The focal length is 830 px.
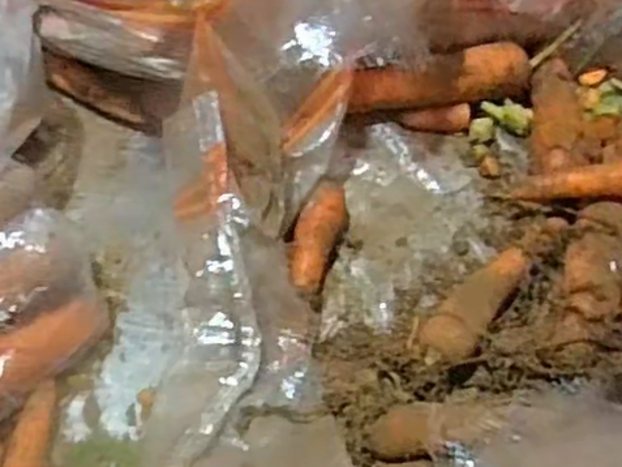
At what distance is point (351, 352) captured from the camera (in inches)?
23.77

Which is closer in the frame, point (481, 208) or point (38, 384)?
point (38, 384)

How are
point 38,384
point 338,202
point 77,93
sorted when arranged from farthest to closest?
point 77,93 → point 338,202 → point 38,384

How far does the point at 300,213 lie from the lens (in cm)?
64.1

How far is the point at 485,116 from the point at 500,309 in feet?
0.626

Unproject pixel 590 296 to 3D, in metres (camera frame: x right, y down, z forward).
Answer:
(0.192, 0.044, 0.579)

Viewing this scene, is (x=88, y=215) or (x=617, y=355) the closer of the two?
(x=617, y=355)

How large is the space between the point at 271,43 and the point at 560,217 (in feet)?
0.867

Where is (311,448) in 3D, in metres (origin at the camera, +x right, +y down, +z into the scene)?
(0.000, 0.132, 0.509)

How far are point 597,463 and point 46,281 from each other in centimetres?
37.4

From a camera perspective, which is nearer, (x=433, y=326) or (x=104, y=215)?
(x=433, y=326)

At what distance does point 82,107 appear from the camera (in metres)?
0.738

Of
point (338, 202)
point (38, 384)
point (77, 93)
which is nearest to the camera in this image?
point (38, 384)

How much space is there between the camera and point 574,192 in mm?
638

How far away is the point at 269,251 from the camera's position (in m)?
0.600

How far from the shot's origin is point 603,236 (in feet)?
2.062

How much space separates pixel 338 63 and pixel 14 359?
0.315m

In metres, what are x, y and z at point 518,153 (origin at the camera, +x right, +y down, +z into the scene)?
(0.174, -0.068, 0.706)

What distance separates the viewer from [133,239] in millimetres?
658

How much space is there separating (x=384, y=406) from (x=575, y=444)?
0.123 metres

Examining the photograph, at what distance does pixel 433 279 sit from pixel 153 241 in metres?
0.223

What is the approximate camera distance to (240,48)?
0.618 metres

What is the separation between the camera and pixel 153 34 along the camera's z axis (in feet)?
2.039
